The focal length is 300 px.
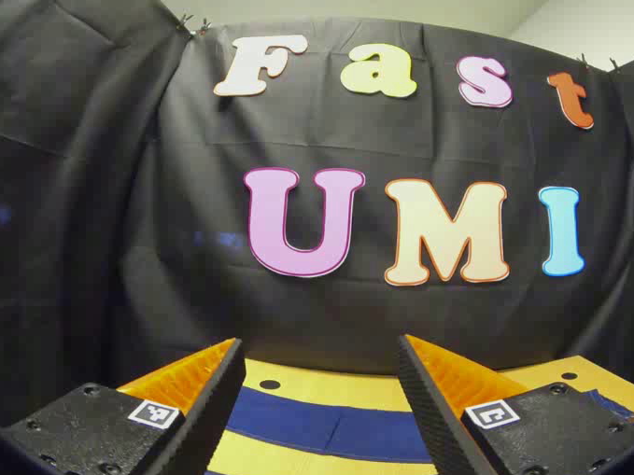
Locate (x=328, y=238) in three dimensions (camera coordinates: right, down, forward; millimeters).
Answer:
(31, 3, 823)

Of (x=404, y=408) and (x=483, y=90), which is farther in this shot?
(x=483, y=90)

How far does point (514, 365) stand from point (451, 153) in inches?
32.71

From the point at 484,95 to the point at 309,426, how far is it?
47.36 inches

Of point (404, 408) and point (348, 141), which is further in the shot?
point (348, 141)

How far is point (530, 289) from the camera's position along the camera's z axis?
74.9 centimetres

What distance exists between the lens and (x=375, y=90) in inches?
32.66

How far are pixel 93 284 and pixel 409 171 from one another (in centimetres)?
103.4

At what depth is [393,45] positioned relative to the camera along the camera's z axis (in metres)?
0.822

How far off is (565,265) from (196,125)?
1330mm

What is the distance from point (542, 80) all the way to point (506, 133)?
0.388 metres

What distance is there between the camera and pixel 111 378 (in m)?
0.743

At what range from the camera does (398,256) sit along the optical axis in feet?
2.623

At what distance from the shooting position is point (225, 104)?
0.862 metres

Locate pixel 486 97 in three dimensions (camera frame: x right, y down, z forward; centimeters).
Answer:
(57.5, -52.7, 78.9)

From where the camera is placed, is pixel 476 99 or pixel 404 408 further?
pixel 476 99

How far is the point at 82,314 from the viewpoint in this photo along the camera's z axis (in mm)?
666

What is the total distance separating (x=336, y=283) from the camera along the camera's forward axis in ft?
2.694

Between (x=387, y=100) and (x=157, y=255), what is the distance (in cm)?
93.9

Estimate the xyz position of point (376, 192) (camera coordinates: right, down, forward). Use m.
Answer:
(0.168, -0.142, 0.818)

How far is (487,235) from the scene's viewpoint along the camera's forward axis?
2.525 ft
